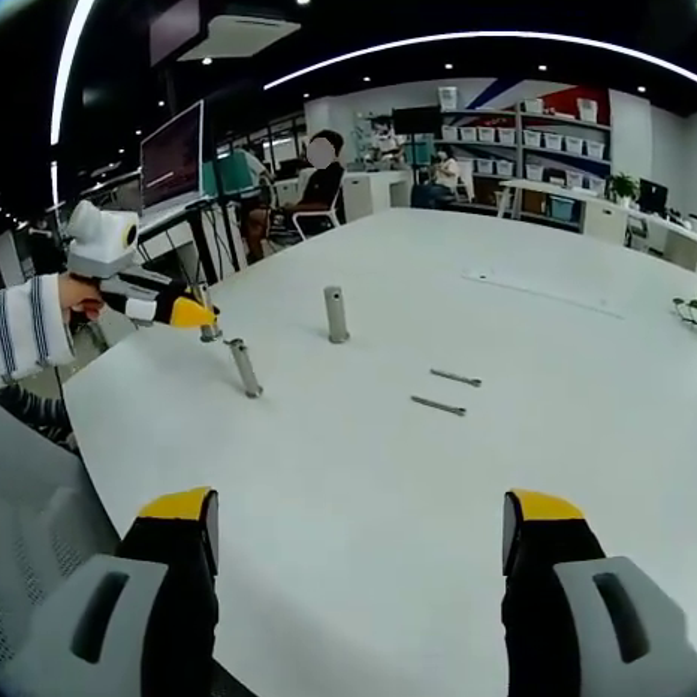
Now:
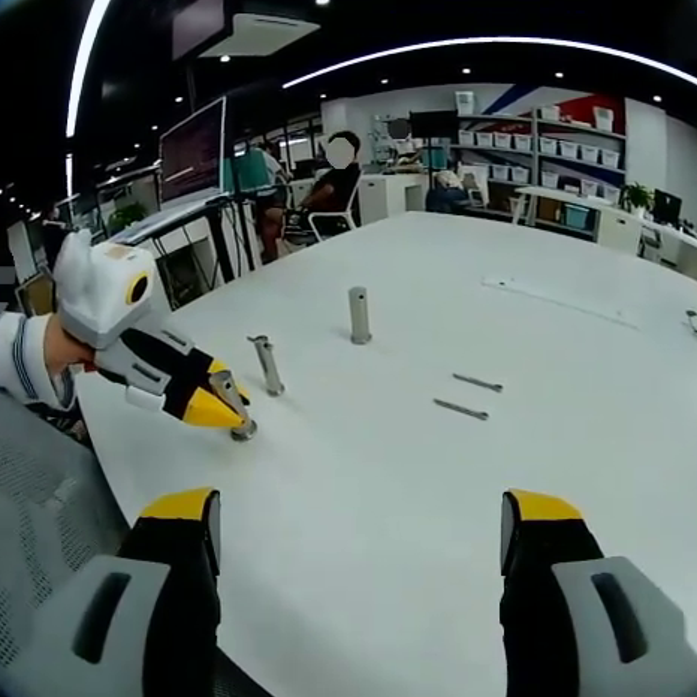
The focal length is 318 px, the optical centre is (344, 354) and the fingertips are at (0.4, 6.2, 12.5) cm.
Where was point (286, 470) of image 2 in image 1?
[267, 469]
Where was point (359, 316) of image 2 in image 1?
[335, 315]
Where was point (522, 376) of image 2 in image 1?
[503, 369]
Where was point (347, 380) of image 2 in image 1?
[324, 379]
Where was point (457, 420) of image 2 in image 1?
[435, 417]
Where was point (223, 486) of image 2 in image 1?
[217, 486]
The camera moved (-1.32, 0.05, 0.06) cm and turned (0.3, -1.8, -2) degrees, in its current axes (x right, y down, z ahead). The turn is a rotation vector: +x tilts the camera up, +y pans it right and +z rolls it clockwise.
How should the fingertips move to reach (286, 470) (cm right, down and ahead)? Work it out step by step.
Match in image 1: (267, 469)
Lens distortion: too large to triangulate
Depth by eye ≈ 23.5 cm
Right of the camera ≈ -4.6 cm
Down from the camera ≈ 9.1 cm
Offset = (right, down, depth) - fingertips = (-4.6, 9.1, 23.5) - (0.4, 6.2, 12.5) = (-5.0, 2.9, 11.0) cm
Would the fingertips close on that exact spot? no
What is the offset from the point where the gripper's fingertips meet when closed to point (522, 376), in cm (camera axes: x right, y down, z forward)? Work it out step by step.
Match in image 1: (503, 369)
Lens distortion: too large to triangulate
Depth by eye ≈ 29.4 cm
Right of the camera ≈ 18.5 cm
Down from the camera ≈ 2.2 cm
Offset = (right, down, depth) - fingertips = (18.5, 2.2, 29.4) - (0.4, 6.2, 12.5) = (18.1, -4.0, 16.9) cm
Would the fingertips close on that exact spot? no
